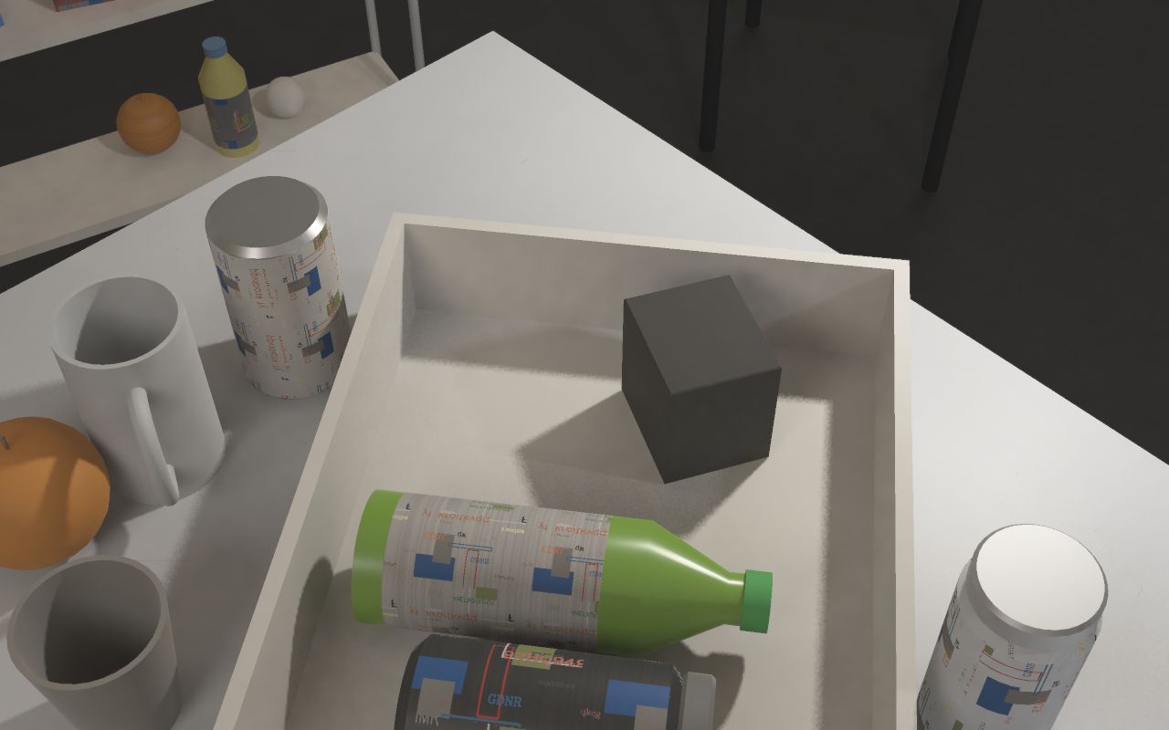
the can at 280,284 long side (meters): 0.132
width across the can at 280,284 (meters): 0.064
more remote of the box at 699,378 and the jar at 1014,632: box
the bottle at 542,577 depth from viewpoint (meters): 0.671
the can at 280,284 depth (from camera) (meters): 0.758
